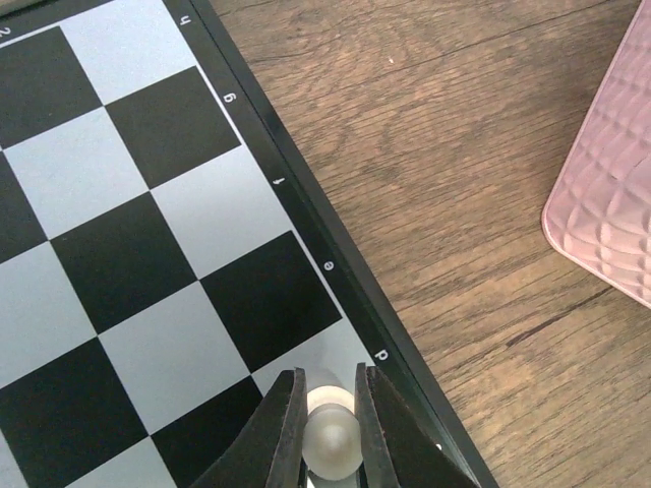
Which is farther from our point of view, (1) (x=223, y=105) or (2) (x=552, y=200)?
(2) (x=552, y=200)

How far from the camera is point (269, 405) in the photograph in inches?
2.86

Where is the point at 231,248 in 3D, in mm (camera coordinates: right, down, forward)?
(-30, 0, 121)

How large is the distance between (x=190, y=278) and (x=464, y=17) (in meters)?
0.151

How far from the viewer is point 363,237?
14.4 cm

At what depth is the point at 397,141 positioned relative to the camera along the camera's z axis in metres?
0.152

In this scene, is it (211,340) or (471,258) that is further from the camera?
(471,258)

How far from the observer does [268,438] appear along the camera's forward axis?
6.1 cm

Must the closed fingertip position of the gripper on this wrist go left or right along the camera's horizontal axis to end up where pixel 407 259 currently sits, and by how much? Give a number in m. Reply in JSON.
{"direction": "right", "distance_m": 0.028}

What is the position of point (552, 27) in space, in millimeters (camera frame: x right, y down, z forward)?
(96, -95, 170)

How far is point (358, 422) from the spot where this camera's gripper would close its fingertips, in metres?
0.029

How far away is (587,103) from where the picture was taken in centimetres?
16.5

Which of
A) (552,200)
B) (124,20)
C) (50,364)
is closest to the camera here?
(50,364)

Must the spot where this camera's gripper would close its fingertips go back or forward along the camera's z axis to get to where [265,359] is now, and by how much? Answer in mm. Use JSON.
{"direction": "forward", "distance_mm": 22}

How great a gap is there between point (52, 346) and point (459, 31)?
0.184m

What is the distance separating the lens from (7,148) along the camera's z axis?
0.389 ft

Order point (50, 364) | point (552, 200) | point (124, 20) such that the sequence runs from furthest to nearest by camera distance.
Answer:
point (552, 200) → point (124, 20) → point (50, 364)

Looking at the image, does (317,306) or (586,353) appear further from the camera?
(586,353)

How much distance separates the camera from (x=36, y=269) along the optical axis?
114 millimetres

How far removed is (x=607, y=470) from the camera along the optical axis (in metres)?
0.140

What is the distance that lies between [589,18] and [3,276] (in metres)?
0.241

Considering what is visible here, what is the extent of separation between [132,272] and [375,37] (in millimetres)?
127

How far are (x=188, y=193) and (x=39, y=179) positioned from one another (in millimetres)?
44

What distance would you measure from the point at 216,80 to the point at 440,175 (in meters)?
0.087

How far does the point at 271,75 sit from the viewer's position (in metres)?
0.151

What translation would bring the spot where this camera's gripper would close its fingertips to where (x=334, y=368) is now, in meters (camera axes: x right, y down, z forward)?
(0.001, 0.001, 0.023)

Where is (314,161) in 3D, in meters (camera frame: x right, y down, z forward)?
(-0.005, -0.032, 0.147)
